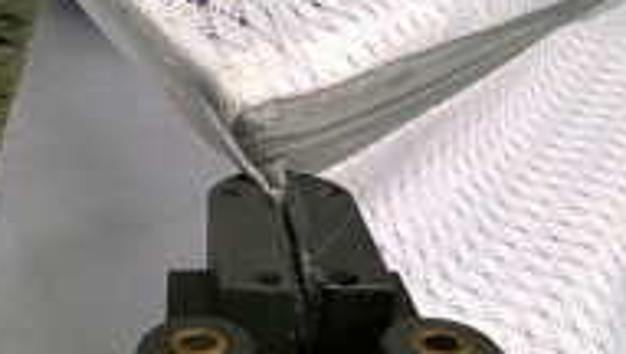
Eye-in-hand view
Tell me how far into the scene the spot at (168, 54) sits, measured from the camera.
130mm

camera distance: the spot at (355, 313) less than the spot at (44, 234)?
yes

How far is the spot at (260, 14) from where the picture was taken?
147mm

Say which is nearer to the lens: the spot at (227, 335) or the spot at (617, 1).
the spot at (227, 335)

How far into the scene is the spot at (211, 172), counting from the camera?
183mm

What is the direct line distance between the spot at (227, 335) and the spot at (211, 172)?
112mm

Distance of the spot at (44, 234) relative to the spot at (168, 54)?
48mm

